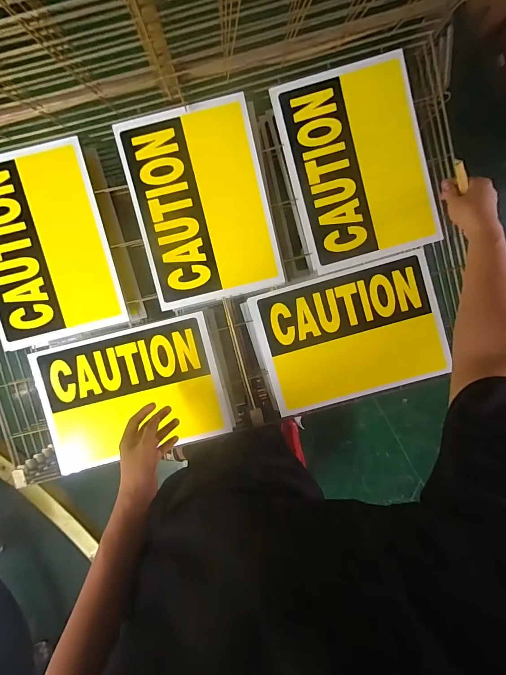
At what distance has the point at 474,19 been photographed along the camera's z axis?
4.038 feet

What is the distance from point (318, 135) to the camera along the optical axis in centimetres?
61.8

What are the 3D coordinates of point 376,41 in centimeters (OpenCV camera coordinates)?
(23.3, -56.0, 62.2)

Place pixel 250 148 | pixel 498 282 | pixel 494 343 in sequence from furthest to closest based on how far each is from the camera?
pixel 250 148 > pixel 498 282 > pixel 494 343

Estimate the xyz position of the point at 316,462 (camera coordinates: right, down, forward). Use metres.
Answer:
(0.282, 0.557, 1.461)

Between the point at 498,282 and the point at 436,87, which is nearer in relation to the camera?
the point at 498,282

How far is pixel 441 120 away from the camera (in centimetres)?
62.8

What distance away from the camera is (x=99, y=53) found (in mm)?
451

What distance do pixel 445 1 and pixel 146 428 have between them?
85.2cm

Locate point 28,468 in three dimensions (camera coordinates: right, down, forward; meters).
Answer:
(-0.464, 0.271, 0.678)

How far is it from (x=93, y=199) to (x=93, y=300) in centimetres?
19.1

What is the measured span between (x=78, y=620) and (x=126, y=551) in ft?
0.252

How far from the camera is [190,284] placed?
2.125ft

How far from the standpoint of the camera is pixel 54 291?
64.2cm

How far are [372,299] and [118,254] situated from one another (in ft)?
1.691

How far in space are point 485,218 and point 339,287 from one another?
24.9 cm

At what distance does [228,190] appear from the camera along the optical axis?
0.621 metres

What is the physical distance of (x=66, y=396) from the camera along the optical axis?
65.1cm

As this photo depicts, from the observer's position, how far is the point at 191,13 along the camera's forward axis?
1.391 ft

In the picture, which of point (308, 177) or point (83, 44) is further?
point (308, 177)

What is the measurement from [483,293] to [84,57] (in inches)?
24.32

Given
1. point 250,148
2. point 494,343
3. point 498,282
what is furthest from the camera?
point 250,148

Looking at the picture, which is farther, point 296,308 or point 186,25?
point 296,308
